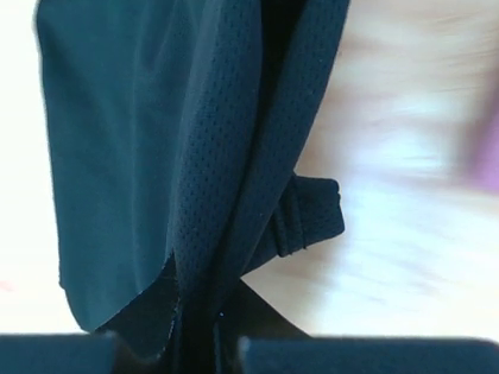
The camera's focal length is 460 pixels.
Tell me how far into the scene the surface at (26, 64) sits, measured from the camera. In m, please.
About 0.254 m
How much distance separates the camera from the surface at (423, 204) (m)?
About 0.248 m
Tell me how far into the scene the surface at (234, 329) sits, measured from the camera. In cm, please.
About 8.1 cm
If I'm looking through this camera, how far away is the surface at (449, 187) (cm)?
About 24.4 cm
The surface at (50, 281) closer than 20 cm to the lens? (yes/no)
No
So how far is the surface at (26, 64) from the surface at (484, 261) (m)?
About 0.274 m
